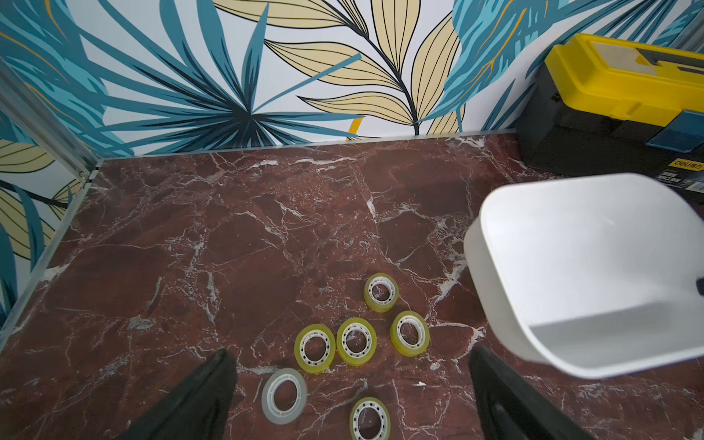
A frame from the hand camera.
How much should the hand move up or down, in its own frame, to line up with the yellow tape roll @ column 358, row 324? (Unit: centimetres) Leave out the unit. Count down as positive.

15.9

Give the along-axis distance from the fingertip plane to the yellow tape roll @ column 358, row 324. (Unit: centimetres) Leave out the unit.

15.5

